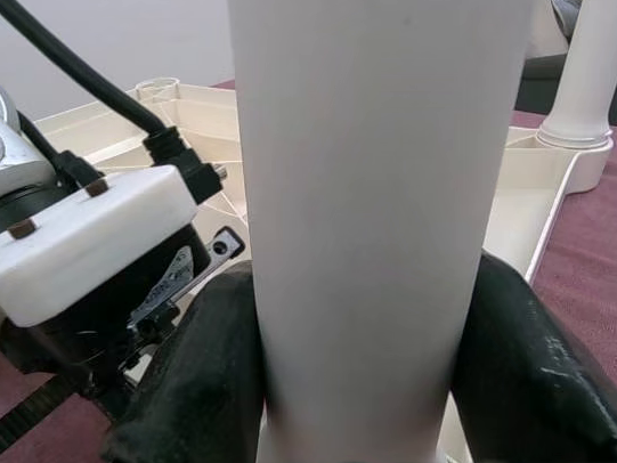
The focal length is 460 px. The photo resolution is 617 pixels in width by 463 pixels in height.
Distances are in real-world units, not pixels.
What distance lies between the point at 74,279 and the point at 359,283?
0.065 metres

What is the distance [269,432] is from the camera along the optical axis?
8.6 centimetres

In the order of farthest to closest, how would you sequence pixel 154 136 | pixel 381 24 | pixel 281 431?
pixel 154 136, pixel 281 431, pixel 381 24

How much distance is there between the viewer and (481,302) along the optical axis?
0.070 metres

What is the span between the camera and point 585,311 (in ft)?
0.808

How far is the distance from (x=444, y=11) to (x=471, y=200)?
2.3 centimetres

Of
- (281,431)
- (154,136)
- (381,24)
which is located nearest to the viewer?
(381,24)

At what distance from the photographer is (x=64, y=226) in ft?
0.319

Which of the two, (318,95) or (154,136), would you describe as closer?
(318,95)

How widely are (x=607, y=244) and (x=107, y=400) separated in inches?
12.11

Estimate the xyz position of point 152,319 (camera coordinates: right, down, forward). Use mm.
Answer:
(-44, 25, 129)

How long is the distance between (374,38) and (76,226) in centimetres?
7.3

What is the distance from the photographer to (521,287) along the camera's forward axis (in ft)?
0.234

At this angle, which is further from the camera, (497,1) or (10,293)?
(10,293)

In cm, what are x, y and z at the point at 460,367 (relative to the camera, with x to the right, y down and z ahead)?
(2.5, 2.2, 7.5)

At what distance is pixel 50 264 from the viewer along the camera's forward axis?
91 millimetres

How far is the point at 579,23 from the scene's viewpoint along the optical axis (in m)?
0.337

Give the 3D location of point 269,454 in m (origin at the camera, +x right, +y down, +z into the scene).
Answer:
(-0.008, 0.044, 0.089)

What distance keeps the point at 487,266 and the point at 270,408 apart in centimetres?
4.5

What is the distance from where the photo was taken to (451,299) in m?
0.066

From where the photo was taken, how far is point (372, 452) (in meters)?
0.078

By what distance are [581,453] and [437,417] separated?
24mm
